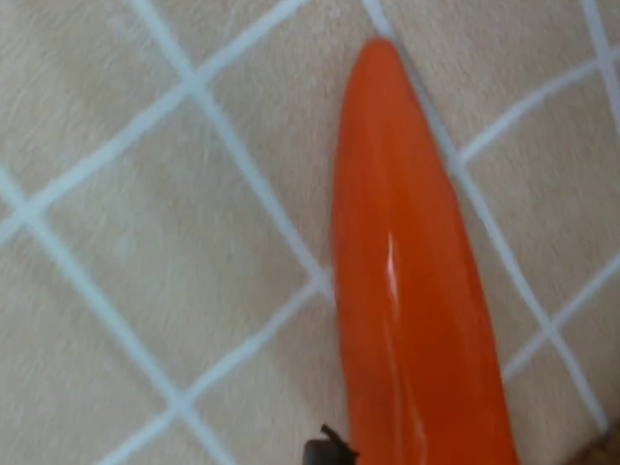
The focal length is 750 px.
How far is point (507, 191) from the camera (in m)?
0.177
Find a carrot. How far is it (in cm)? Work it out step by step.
Location: (402, 289)
Edges: (339, 345), (488, 311)
Apparent size = √((488 - 339)² + (345 - 311)²) = 153 px
Physical size ≈ 3.2 cm
Depth = focal length × physical size / apparent size = 750 × 3.2 / 153 = 15.7 cm
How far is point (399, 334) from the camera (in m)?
0.149
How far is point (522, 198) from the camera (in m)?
0.179
